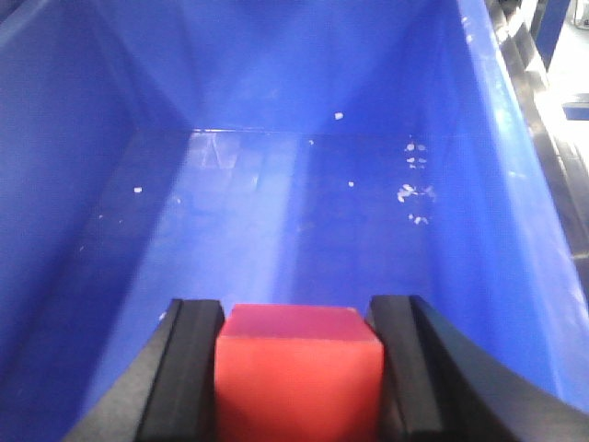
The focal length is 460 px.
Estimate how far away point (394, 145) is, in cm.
48.2
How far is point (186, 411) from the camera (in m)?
0.07
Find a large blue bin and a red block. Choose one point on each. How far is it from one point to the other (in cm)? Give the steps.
Large blue bin: at (329, 152), depth: about 48.2 cm
Red block: at (299, 368), depth: about 8.8 cm
Difference across the image: about 9.4 cm
Depth difference = 48.2 - 8.8 = 39.4 cm
Total distance = sqrt(difference across the image^2 + depth difference^2) = sqrt(9.4^2 + 39.4^2) = 40.5 cm
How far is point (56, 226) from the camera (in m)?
0.39
